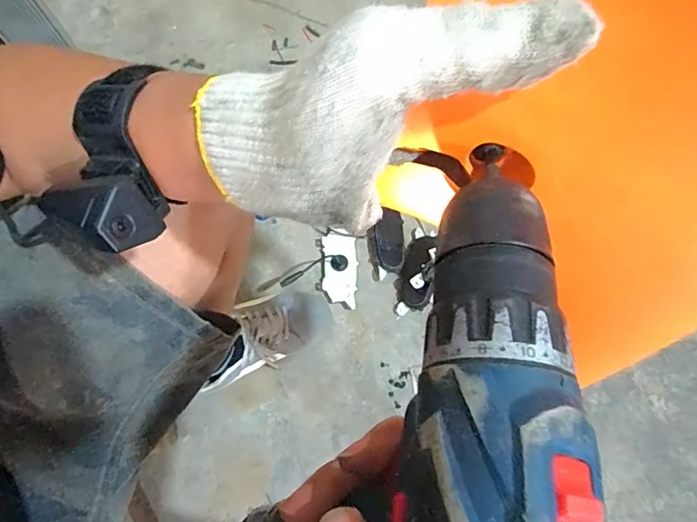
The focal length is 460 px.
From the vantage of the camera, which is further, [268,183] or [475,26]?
[268,183]

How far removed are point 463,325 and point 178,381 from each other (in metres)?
0.360

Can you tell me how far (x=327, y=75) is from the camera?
15.5 cm

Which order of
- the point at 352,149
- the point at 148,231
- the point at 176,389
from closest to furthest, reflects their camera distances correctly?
1. the point at 352,149
2. the point at 148,231
3. the point at 176,389

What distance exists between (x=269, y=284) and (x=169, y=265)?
1.520ft

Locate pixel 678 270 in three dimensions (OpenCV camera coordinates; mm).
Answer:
(119, 3, 169)

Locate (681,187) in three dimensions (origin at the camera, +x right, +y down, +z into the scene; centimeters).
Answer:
(11.0, -2.4, 15.5)

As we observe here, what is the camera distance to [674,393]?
2.492 feet

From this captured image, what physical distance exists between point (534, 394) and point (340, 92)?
0.110 m

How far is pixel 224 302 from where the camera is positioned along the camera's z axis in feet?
1.528

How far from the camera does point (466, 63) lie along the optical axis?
0.479ft

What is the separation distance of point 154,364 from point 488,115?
337 millimetres

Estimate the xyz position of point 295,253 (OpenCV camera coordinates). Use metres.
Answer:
(-0.093, -0.013, 0.810)

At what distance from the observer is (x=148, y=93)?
22.2 cm

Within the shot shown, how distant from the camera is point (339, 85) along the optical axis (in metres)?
0.155

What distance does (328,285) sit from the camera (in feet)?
2.578

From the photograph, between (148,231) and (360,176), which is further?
(148,231)

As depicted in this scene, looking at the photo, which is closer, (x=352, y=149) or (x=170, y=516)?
(x=352, y=149)

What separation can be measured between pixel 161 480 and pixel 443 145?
72.6 centimetres

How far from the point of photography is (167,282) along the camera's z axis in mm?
337

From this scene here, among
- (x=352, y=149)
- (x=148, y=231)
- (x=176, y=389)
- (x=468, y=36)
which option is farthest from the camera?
(x=176, y=389)

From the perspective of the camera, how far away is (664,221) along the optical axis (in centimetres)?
16.1

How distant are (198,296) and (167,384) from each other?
10.2 cm
